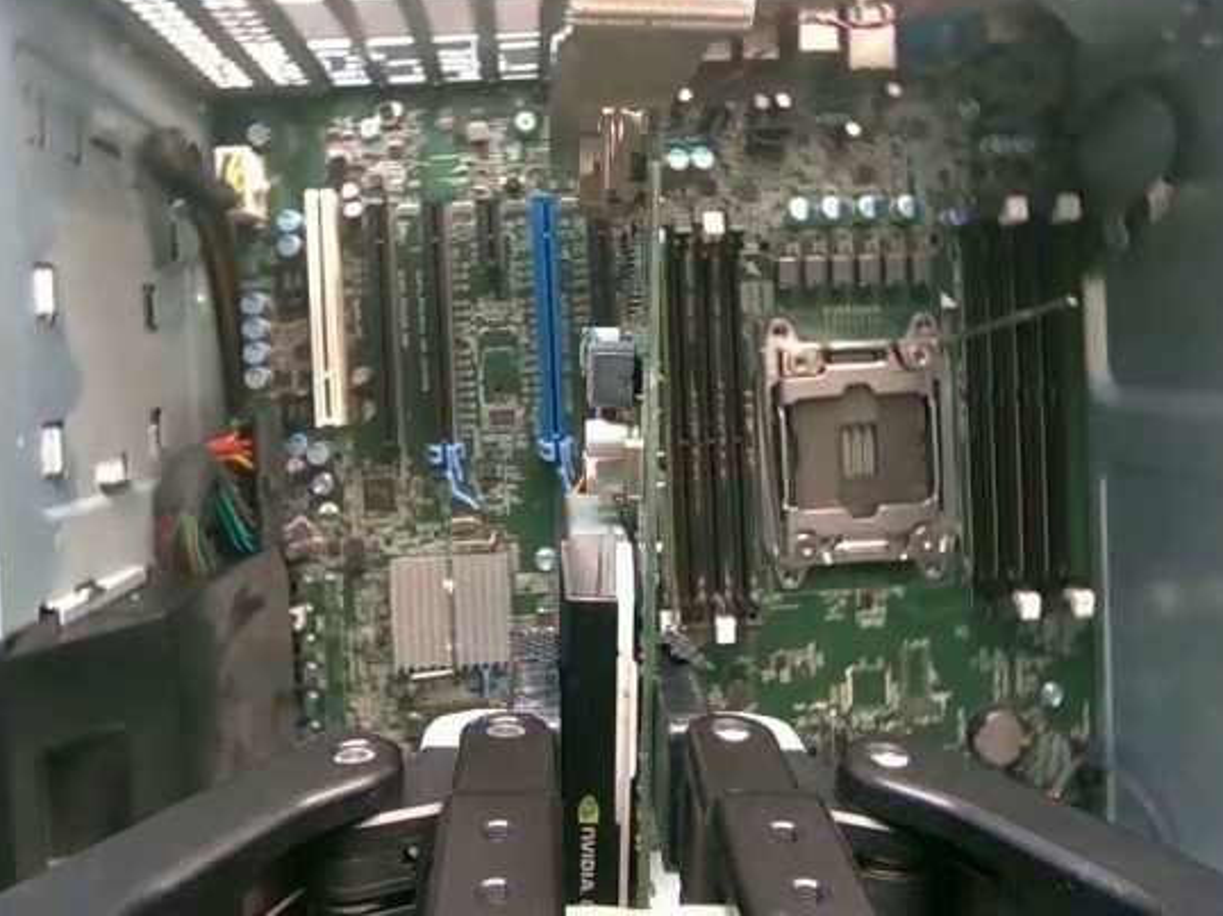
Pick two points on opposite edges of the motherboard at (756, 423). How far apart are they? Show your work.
True span ≈ 30.4 cm
Opposite edges: (285, 469), (1081, 392)
Span in the image = √((1081 - 285)² + (469 - 392)²) = 800 px
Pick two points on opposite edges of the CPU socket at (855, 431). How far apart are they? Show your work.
True span ≈ 8.4 cm
Opposite edges: (853, 342), (860, 562)
Span in the image = √((860 - 853)² + (562 - 342)²) = 220 px
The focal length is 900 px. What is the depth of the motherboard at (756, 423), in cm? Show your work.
Depth = focal length × true span / span in the image = 900 × 30.4 / 800 = 34.2 cm
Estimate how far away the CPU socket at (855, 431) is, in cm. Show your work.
Depth = focal length × true span / span in the image = 900 × 8.4 / 220 = 34.4 cm
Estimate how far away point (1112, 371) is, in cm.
33.5
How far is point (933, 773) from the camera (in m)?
0.095
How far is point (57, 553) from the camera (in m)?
0.215
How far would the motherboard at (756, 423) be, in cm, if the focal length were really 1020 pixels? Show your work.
Depth = focal length × true span / span in the image = 1020 × 30.4 / 800 = 38.8 cm
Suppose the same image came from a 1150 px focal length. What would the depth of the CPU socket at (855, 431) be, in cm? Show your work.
Depth = focal length × true span / span in the image = 1150 × 8.4 / 220 = 43.9 cm
